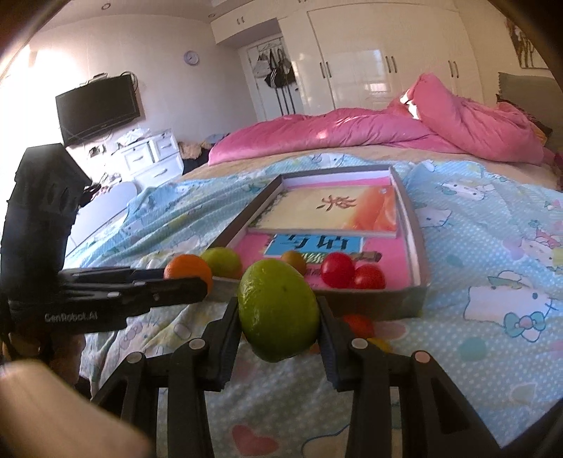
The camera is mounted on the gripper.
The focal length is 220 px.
the depth at the green fruit near (278, 310)?
=> 8.9 centimetres or so.
How far away does point (334, 144) sit from the point where this was shot?
=> Approximately 69.0 centimetres.
How far into the scene is point (418, 326), counting from the camera?
=> I'd estimate 12.9 centimetres.
Say which is nearer to the lens: point (264, 344) or point (338, 112).
=> That would be point (264, 344).
Please report the distance between the lens and point (333, 382).
=> 6.6 centimetres or so.
Can you measure the green fruit near (278, 310) to point (338, 112)?
=> Approximately 126.3 centimetres.
What's the depth to point (134, 145)?
=> Around 120.9 centimetres.
